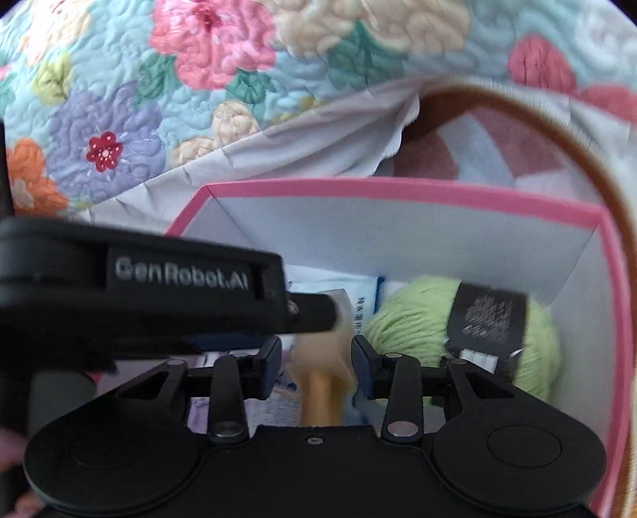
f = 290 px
### What's the camera's distance to the spot at pixel column 110, row 194? (in inches) Tell me briefly.
Approximately 10.7 in.

### The spot at pixel column 498, row 185 closer than 4.1 in to the lens? Answer yes or no.
No.

### Tell me how far into the scene the spot at pixel column 428, row 436 sits, measured from the camera. (in inches) Tell me briefly.
Looks like 2.2 in.

### Please report the distance between the lens and the spot at pixel column 492, row 106. (in inches) Tell me briefly.
It's about 6.0 in away.

### Which lies at a shorter distance from the camera: the spot at pixel column 294, row 325 or the spot at pixel column 524, row 174? Tell me briefly.
The spot at pixel column 294, row 325 is the nearer one.

### the depth at the spot at pixel column 106, row 66? (in inches) Tell me briefly.
Roughly 7.1 in.

### How long would a straight line from the spot at pixel column 106, row 66 to the spot at pixel column 294, row 325 be? (in inches) Tell me briefly.
Somewhere around 12.2 in.

### Can you measure the spot at pixel column 428, row 436 to the spot at pixel column 524, row 174? (in inches) Tell me briefly.
My estimate is 8.4 in.

